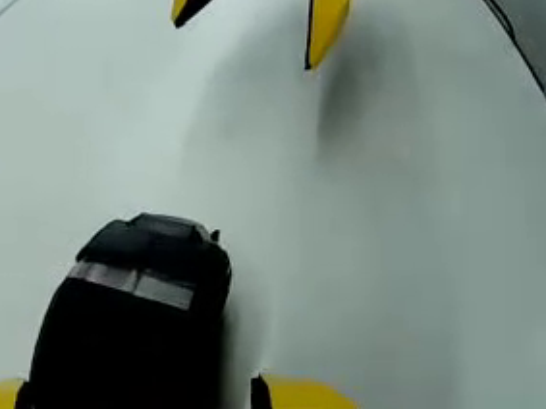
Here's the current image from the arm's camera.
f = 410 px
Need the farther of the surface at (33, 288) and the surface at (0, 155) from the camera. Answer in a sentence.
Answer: Ranking the surface at (33, 288) and the surface at (0, 155) by depth, the farther comes out as the surface at (0, 155).
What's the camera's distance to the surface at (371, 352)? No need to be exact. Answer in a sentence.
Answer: From where the picture was taken, the surface at (371, 352) is about 7 inches away.
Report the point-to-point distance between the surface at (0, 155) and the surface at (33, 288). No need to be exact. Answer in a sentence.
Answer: Going straight from the surface at (0, 155) to the surface at (33, 288) covers 4 inches.
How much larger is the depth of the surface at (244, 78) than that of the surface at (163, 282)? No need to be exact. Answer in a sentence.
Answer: Depth-wise, the surface at (244, 78) exceeds the surface at (163, 282) by 8 inches.
